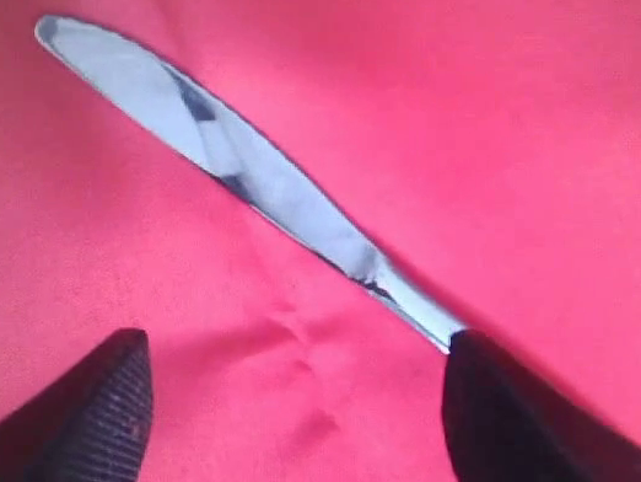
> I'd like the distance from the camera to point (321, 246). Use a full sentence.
The estimated depth of point (321, 246) from the camera is 15.7 centimetres.
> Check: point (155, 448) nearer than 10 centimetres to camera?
no
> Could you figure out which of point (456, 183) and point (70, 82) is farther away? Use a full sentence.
Of point (456, 183) and point (70, 82), the one with the larger depth is point (456, 183).
